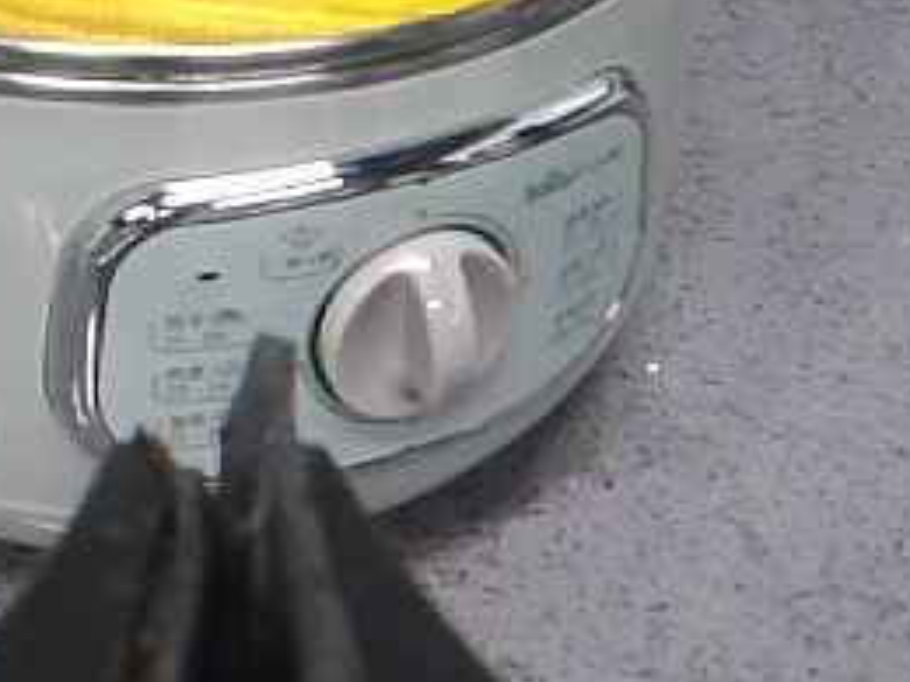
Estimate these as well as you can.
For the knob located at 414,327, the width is 1.5 in.
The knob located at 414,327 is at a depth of 11.7 in.
